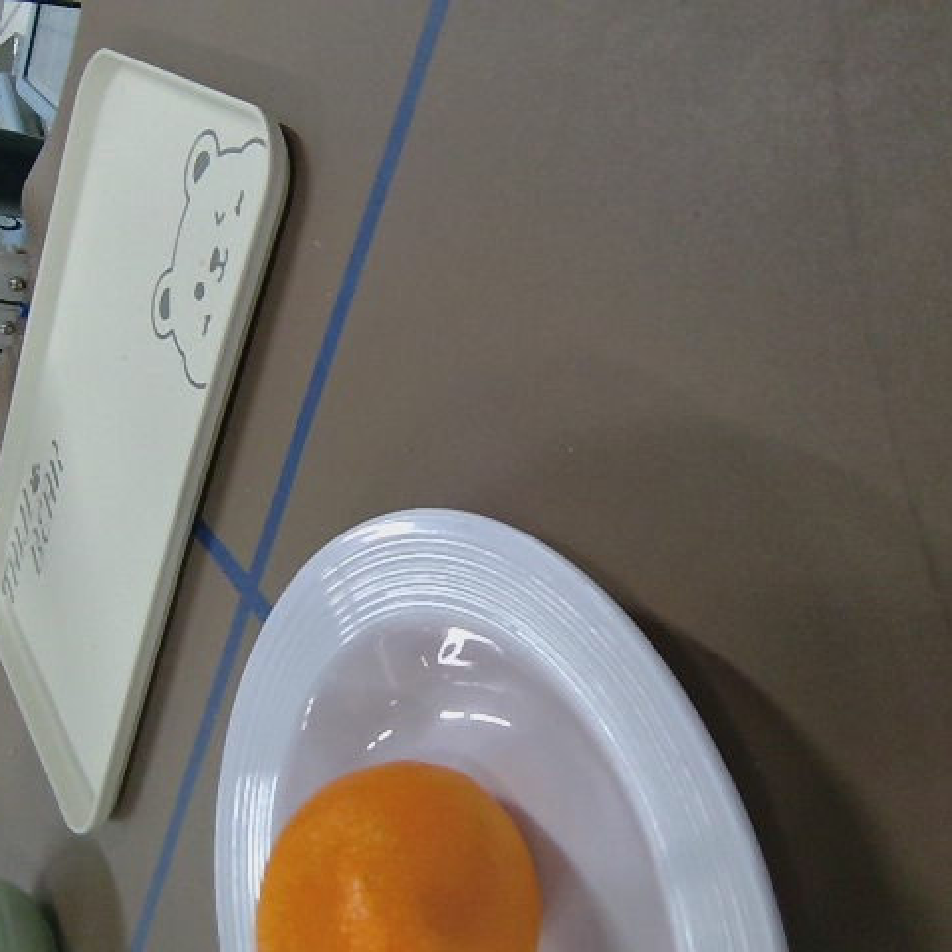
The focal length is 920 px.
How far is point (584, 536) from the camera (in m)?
0.251
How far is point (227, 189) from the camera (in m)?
0.420
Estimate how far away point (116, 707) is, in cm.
47.7
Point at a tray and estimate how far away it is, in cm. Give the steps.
Position in the image: (169, 197)
Edge pixels: (45, 773), (193, 83)
Size in pixels = sqrt((193 - 45)**2 + (773 - 83)**2) = 706 px
Real size ~ 38.1 cm
Depth = focal length * real size / size in pixels = 920 * 38.1 / 706 = 49.6 cm
